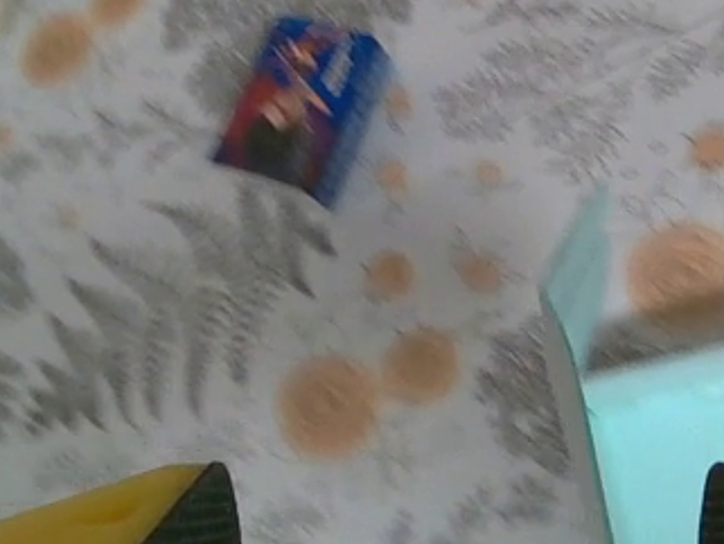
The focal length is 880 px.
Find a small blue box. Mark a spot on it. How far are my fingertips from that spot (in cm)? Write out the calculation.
Where the fingertips would meet: at (471, 503), depth ~ 9.4 cm
Small blue box: at (305, 104), depth ~ 36.3 cm
Ahead = object depth - fingertip depth = 36.3 - 9.4 = 26.9 cm
Right of the fingertips ~ -6.3 cm
Down from the fingertips ~ -6.6 cm
Straight-line distance = sqrt(ahead**2 + right**2 + down**2) = sqrt(26.9**2 + (-6.3)**2 + (-6.6)**2) = 28.4 cm
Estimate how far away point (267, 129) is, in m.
0.363
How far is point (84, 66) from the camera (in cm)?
43.7
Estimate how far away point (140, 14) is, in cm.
44.0
